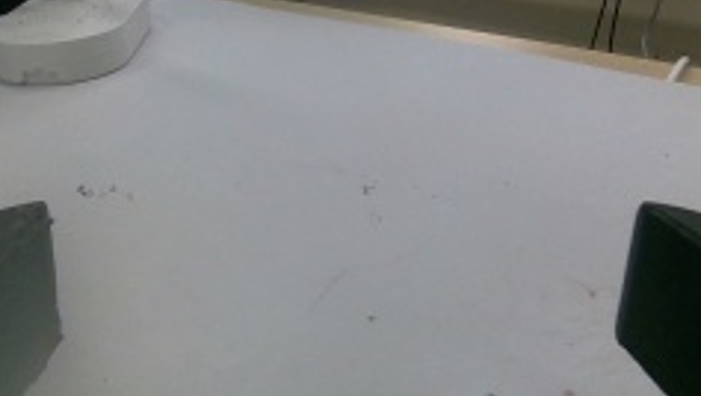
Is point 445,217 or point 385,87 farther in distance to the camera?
point 385,87

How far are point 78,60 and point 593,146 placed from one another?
31.3 centimetres

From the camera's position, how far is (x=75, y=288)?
0.733 feet

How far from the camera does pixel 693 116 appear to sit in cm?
36.6

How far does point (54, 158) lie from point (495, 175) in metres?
0.217

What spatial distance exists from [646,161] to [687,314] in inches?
10.14

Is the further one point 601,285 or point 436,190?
point 436,190

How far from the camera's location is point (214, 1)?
0.613 m

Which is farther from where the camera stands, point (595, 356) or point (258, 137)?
point (258, 137)

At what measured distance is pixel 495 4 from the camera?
157.3 cm

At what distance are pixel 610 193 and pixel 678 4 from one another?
1262mm

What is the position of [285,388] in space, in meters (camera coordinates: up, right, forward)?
(-0.055, -0.019, 0.186)

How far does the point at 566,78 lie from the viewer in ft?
1.368

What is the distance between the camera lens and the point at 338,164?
12.22 inches

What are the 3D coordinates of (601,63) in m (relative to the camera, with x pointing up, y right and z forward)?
(0.101, 0.186, 0.504)

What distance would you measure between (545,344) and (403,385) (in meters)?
0.048

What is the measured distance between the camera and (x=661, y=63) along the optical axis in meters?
0.503

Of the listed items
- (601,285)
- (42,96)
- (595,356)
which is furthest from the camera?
(42,96)

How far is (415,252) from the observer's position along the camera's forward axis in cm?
24.8

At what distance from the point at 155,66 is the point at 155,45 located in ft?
0.168

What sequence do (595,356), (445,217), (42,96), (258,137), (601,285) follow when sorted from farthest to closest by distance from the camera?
1. (42,96)
2. (258,137)
3. (445,217)
4. (601,285)
5. (595,356)

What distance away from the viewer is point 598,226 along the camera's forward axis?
0.877ft

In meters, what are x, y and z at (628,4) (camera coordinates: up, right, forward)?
(0.407, 0.575, 1.409)
